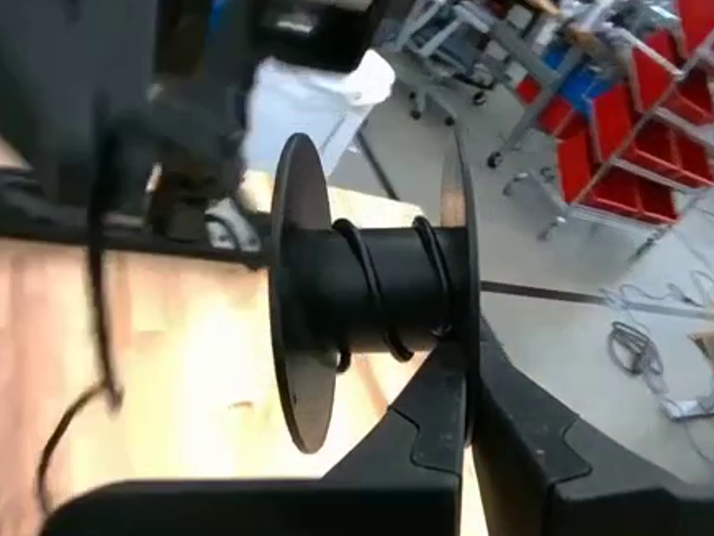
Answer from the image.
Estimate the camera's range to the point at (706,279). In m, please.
3.83 metres

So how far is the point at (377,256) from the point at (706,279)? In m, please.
4.59 metres

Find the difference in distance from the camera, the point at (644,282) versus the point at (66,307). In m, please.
2.87 metres

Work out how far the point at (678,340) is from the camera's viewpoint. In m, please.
2.90 metres

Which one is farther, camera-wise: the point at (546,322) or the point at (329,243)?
the point at (546,322)

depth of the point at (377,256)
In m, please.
0.13 metres

